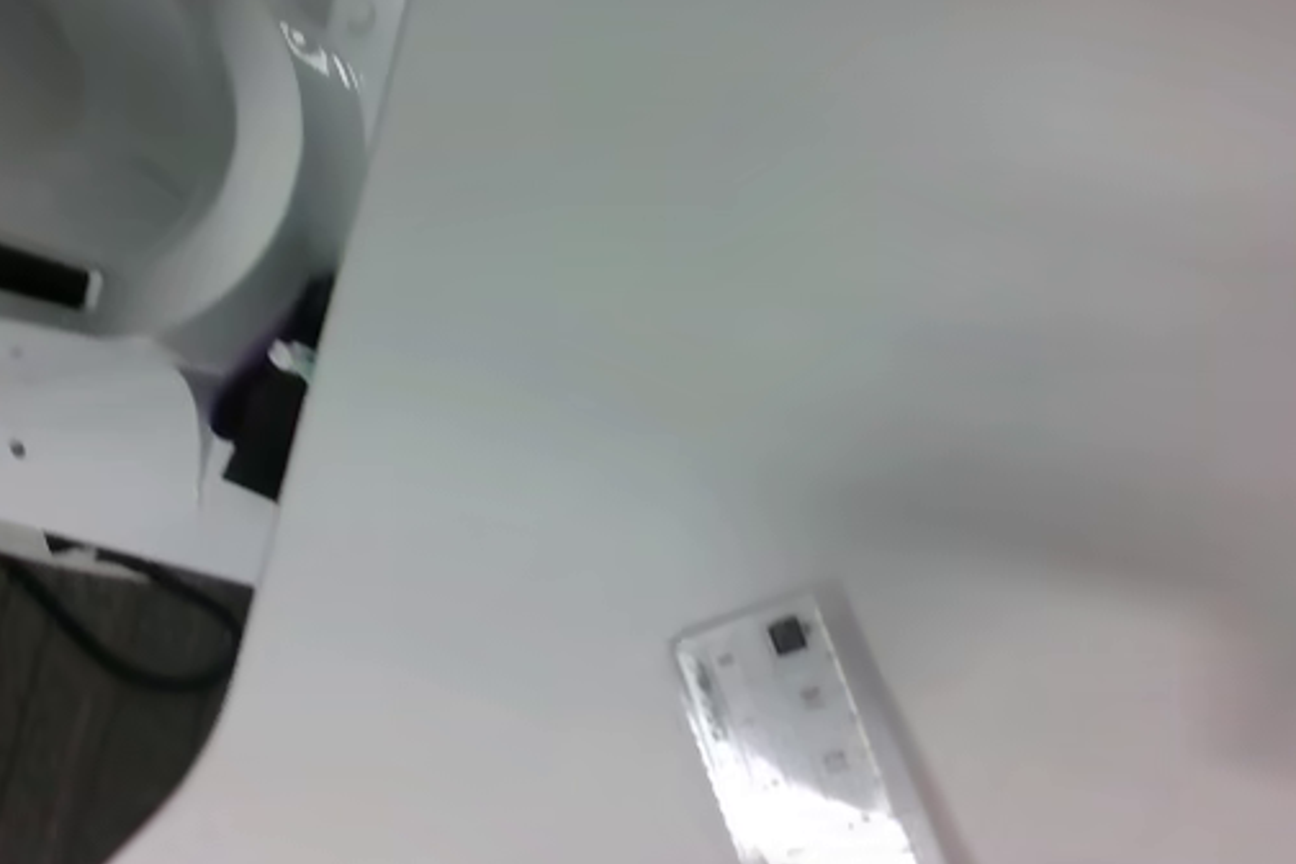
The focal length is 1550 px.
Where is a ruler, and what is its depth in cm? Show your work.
Location: (816, 739)
Edge pixels: (719, 800), (904, 730)
Apparent size = sqrt((904 - 719)^2 + (800 - 730)^2) = 198 px
Physical size ≈ 3.1 cm
Depth = focal length * physical size / apparent size = 1550 * 3.1 / 198 = 24.3 cm
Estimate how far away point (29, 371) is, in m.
0.837
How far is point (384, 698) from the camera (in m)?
0.262
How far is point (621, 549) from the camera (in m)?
0.258
